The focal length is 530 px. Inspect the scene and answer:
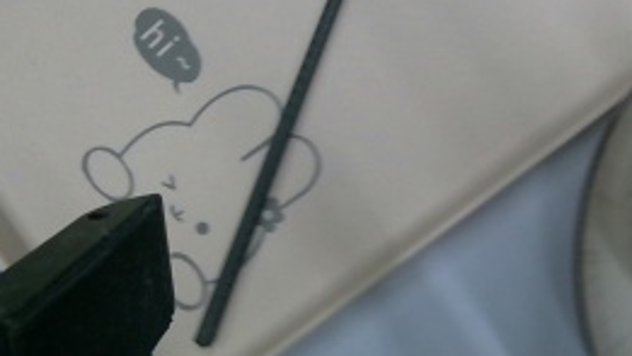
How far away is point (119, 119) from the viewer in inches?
7.81

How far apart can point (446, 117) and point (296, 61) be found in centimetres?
5.8

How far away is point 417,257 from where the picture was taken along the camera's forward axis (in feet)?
0.612

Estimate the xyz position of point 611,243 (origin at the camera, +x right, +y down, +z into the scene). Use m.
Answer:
(0.091, 0.020, 0.153)

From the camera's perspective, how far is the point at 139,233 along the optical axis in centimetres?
8.6

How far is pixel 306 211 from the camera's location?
0.619 feet

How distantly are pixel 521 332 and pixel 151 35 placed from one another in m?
0.172

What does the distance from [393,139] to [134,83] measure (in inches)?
3.77

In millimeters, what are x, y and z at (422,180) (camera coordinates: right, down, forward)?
(39, 1, 186)

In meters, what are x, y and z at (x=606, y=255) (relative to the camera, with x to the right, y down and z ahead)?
(0.090, 0.024, 0.154)

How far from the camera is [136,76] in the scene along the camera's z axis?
20.0 centimetres

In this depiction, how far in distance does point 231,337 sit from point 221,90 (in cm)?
8.8

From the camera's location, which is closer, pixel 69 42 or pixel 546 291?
pixel 546 291

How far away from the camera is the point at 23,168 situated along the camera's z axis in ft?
0.655

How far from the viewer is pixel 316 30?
195 millimetres

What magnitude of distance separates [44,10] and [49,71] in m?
0.023

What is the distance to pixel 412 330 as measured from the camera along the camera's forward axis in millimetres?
184

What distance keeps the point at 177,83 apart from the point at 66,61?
0.041 meters

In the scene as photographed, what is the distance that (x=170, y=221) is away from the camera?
193mm
